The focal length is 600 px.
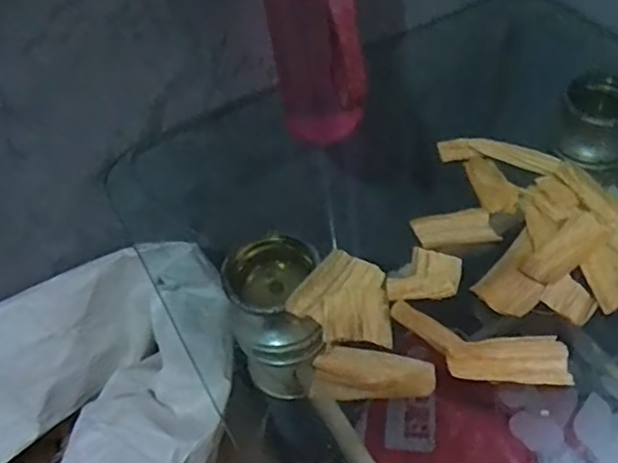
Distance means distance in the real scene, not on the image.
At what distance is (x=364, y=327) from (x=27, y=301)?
34.4 cm

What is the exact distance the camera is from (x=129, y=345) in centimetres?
63.5

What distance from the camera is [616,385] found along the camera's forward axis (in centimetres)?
34.5

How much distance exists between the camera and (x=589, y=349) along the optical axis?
0.36 m

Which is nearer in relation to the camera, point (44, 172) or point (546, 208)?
point (546, 208)

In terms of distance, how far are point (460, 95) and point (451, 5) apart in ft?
0.37

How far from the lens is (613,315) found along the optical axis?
1.227 ft

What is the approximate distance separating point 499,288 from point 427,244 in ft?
0.20

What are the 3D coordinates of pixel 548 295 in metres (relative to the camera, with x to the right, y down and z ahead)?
(0.159, 0.043, 0.386)

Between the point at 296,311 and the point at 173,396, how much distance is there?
6.45 inches

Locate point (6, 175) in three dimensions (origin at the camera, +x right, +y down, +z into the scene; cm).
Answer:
(-24.8, -4.7, 51.7)

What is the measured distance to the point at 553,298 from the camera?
1.261ft

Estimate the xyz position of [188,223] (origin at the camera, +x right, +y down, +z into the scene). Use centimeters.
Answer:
(-12.3, -0.8, 63.1)

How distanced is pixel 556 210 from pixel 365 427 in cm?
30.6

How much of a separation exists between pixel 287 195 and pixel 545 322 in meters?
0.34

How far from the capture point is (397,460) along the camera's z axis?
585 mm

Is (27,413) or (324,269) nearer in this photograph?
(324,269)

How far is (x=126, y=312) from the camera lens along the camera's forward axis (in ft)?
2.03

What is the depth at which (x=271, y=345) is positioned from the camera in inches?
18.05

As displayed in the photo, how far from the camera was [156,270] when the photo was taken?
545mm

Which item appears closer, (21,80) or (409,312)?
(409,312)

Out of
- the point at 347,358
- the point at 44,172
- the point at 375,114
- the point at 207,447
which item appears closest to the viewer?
the point at 347,358

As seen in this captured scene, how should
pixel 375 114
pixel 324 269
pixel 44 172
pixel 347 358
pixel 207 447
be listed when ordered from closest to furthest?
pixel 347 358 < pixel 324 269 < pixel 207 447 < pixel 44 172 < pixel 375 114
